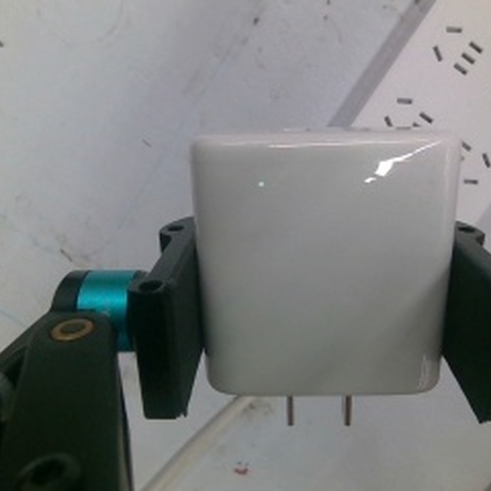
With fingers that open to 0.09 m, is the white two-port charger block @ (x=326, y=205) too wide for the gripper to close around it? Return JSON.
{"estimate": false}
Tell me which way the white two-port charger block @ (x=326, y=205) should move sideways to be centred in the frame. Return JSON.
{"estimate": "left"}
